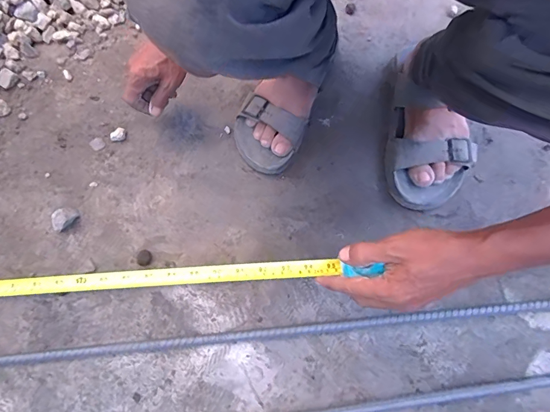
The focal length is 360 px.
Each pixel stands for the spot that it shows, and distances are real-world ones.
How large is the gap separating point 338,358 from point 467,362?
16.3 cm

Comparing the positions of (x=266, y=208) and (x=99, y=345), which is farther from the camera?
(x=266, y=208)

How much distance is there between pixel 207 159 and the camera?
1.885 ft

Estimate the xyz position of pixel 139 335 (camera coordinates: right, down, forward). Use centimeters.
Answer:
(-18.2, 17.3, 47.4)

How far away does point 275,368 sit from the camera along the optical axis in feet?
1.552

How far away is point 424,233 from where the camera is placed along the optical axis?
33.7cm

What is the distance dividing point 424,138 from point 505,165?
147mm

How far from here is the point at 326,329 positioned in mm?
485

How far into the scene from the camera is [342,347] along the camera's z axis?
0.490 m

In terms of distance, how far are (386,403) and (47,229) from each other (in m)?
0.516

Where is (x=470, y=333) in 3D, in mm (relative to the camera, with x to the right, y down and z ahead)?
(253, 166, 501)

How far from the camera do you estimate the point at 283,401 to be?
1.506ft

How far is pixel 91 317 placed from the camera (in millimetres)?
477

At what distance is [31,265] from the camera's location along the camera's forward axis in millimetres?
493

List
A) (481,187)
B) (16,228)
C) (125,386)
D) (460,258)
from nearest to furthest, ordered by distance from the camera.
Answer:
1. (460,258)
2. (125,386)
3. (16,228)
4. (481,187)

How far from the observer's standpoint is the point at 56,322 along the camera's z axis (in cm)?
47.1

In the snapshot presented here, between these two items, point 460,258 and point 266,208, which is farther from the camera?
point 266,208

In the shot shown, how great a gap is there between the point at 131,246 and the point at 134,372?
171 mm

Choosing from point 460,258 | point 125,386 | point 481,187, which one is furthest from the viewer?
point 481,187

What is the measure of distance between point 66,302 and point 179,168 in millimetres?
252

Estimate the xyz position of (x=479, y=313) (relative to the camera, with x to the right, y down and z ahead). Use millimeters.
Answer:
(263, 140, 499)

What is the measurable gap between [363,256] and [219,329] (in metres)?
0.236
